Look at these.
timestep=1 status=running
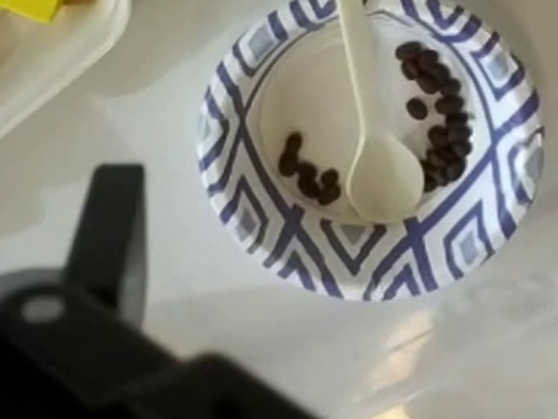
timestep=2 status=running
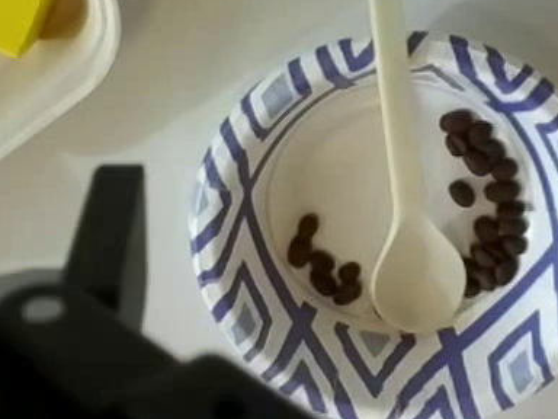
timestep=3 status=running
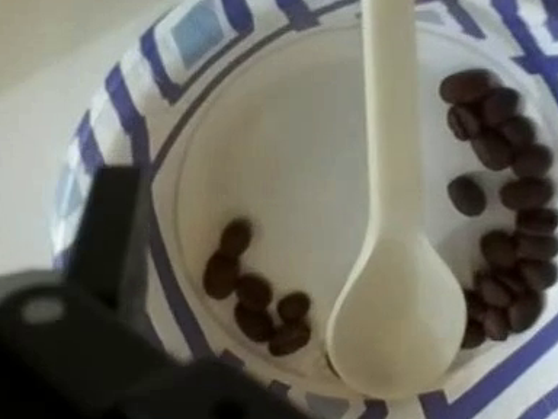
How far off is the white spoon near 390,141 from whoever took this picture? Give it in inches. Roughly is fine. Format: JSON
{"value_in": 10}
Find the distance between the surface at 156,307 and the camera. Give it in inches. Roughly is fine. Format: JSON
{"value_in": 11}
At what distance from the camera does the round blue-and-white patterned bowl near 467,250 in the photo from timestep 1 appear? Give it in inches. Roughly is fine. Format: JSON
{"value_in": 19}
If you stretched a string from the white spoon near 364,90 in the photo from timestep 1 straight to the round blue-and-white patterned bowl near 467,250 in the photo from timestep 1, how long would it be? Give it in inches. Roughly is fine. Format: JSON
{"value_in": 3}
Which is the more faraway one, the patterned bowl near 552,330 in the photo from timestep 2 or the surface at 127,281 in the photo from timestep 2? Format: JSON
{"value": "patterned bowl near 552,330 in the photo from timestep 2"}
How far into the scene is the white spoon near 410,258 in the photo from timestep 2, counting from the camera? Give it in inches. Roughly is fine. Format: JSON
{"value_in": 16}
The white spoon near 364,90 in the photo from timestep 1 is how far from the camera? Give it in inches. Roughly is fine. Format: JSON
{"value_in": 19}
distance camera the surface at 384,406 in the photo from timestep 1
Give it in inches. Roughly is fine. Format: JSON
{"value_in": 23}
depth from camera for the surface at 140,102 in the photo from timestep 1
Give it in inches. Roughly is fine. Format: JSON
{"value_in": 20}
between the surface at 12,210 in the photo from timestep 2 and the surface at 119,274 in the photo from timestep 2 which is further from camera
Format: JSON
{"value": "surface at 12,210 in the photo from timestep 2"}
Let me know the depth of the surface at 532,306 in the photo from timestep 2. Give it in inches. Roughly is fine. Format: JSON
{"value_in": 16}
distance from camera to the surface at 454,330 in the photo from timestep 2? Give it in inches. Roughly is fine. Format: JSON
{"value_in": 16}
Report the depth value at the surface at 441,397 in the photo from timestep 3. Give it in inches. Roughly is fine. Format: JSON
{"value_in": 11}
